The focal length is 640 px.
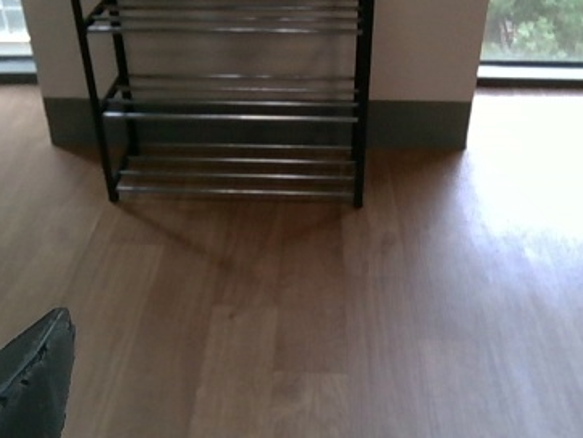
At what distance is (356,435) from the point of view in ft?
2.64

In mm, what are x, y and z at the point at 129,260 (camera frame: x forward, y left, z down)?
(1074, 270, 68)

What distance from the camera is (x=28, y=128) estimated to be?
1470mm

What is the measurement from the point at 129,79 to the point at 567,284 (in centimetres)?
91.8

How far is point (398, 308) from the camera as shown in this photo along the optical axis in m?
0.98

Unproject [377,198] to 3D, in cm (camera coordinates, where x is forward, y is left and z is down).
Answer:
(122.7, -16.4, -3.9)

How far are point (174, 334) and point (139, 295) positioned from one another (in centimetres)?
10.6

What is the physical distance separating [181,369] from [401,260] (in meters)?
0.41

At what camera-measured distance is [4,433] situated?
79 millimetres

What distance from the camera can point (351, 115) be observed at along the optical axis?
1.34m

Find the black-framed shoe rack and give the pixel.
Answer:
[232, 20]

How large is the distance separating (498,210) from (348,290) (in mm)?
372

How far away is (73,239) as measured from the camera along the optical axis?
1121mm

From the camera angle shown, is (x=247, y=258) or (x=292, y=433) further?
(x=247, y=258)

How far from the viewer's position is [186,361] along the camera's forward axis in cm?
89.5

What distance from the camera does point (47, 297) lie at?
1001 mm

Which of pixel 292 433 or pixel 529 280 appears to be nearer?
pixel 292 433
